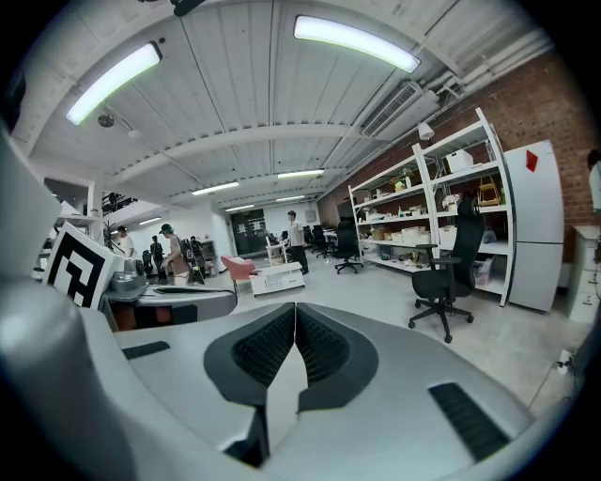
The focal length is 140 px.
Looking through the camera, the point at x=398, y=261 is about 2.41 meters away.
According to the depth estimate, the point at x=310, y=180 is 5.11 meters from the camera.
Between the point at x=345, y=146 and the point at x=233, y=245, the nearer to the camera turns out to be the point at x=345, y=146.
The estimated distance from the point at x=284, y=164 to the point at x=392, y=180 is 2.67 meters.
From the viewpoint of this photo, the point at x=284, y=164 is 3.56 meters away.
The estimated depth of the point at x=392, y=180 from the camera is 2.04 meters.
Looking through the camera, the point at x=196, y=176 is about 2.97 meters away.
